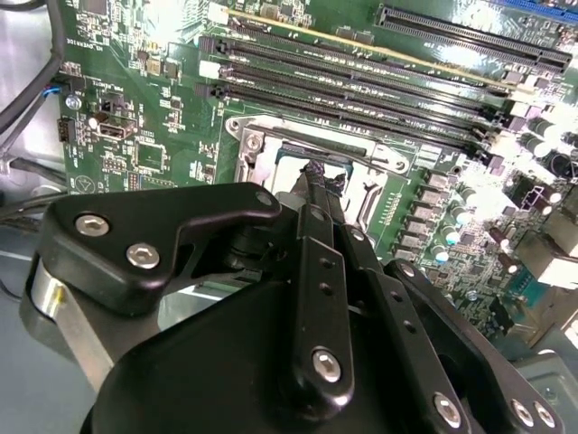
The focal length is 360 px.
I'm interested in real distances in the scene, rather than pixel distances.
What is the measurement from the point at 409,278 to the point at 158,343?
0.082m

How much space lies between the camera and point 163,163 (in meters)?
0.208

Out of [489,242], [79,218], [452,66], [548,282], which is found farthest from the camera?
[489,242]

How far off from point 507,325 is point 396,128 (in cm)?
14.9

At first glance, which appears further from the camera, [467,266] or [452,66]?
[467,266]

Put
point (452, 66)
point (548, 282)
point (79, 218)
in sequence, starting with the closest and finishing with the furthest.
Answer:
point (79, 218) < point (452, 66) < point (548, 282)

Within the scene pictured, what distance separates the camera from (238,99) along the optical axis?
0.183m

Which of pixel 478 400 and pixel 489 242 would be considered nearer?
pixel 478 400

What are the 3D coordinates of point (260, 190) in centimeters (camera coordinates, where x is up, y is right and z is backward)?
(0.8, -0.9, -11.7)

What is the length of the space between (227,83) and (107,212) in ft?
0.391

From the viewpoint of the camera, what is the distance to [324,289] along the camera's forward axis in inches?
3.28

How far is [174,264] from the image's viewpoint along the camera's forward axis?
0.075 meters

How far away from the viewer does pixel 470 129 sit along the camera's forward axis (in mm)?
184

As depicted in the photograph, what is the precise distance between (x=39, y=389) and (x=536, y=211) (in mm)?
285

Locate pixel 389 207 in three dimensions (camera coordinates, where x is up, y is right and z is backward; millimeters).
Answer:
(5, 61, -213)

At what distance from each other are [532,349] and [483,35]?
0.620 feet

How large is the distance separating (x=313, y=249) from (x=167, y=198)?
40 mm

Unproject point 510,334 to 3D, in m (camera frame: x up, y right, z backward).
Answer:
(-0.076, 0.142, -0.226)

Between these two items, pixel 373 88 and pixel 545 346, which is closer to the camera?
pixel 373 88

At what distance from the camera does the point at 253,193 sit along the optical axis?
4.43 inches

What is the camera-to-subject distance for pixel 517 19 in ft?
0.530

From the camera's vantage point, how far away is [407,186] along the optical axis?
206 millimetres

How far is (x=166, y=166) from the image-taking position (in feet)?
0.685
